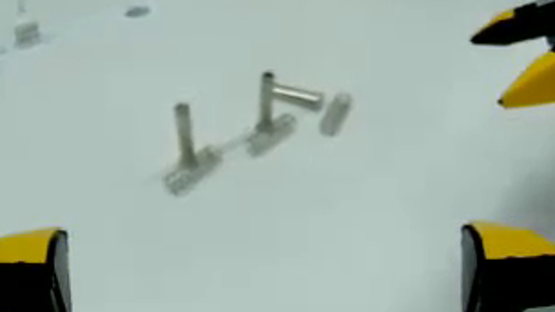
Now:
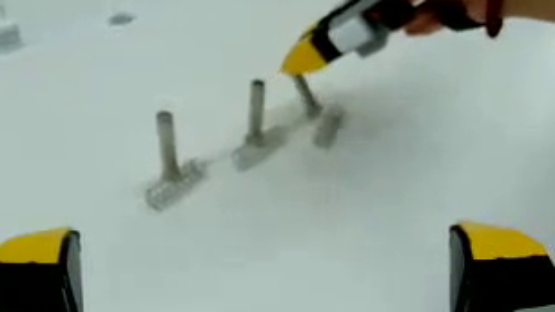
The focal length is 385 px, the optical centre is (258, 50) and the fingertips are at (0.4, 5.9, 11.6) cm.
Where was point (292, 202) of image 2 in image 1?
[301, 186]
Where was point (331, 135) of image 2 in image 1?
[338, 122]
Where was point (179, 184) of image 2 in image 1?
[195, 171]
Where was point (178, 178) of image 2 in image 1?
[194, 165]
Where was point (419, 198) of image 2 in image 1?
[421, 185]
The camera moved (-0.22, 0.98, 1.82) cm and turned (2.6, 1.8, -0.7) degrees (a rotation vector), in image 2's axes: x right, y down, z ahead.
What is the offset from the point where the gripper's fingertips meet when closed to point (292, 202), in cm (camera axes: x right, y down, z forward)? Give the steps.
Same point in image 1: (301, 186)
Lens distortion: small
Without the rotation = (301, 186) rotated by (-2.6, -1.8, 0.7) degrees = (288, 206)
Shift in x = 288 − 292 = -4 px, too small to triangulate
Depth ≈ 26.4 cm
Right of the camera ≈ 2.5 cm
Down from the camera ≈ 11.0 cm
Offset = (right, down, depth) − fingertips = (2.5, 11.0, 26.4) − (0.4, 5.9, 11.6) = (2.1, 5.1, 14.8) cm
If I closed now, would that point be between the fingertips? no
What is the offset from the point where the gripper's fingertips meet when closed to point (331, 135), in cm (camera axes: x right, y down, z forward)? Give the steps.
Same point in image 1: (338, 122)
Lens distortion: small
Without the rotation = (338, 122) rotated by (-2.6, -1.8, 0.7) degrees = (325, 141)
Shift in x = 325 − 331 = -6 px, too small to triangulate
Depth ≈ 32.6 cm
Right of the camera ≈ 6.3 cm
Down from the camera ≈ 7.4 cm
Offset = (right, down, depth) − fingertips = (6.3, 7.4, 32.6) − (0.4, 5.9, 11.6) = (5.9, 1.5, 21.0) cm
If I closed now, would that point be between the fingertips? no
